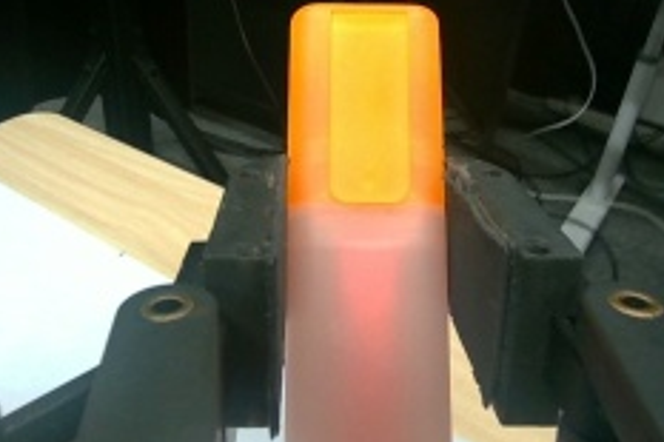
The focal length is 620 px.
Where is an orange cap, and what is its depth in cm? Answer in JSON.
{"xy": [366, 98], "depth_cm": 9.5}
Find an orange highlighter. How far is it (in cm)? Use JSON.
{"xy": [366, 320], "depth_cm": 8.6}
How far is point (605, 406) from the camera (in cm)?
6.0
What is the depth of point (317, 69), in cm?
9.7
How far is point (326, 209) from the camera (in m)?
0.090
